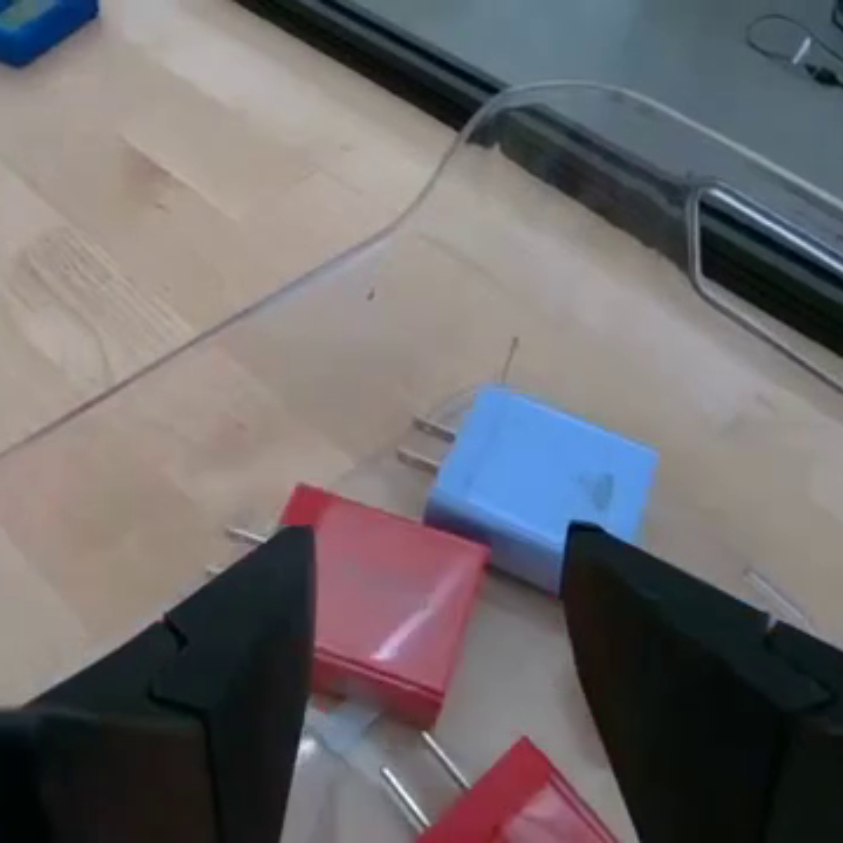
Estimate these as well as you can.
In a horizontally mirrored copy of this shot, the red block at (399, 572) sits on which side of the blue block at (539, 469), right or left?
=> Right.
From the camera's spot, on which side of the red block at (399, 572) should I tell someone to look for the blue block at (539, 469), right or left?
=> Right.
